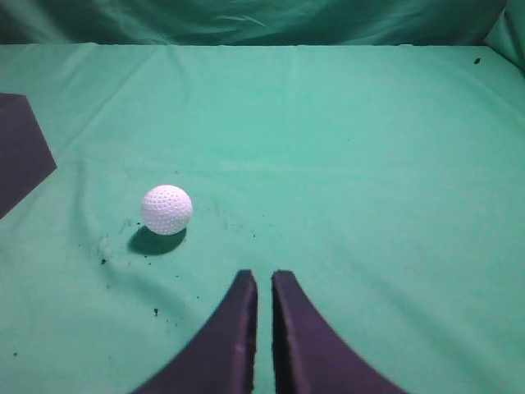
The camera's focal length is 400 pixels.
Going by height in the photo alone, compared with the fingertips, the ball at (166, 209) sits higher.
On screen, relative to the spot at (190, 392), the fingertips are higher.
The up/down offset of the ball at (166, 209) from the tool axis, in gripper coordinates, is 0.07 meters down.
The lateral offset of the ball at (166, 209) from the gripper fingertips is 0.07 meters left.
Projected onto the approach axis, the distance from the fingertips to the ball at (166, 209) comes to 0.17 meters.
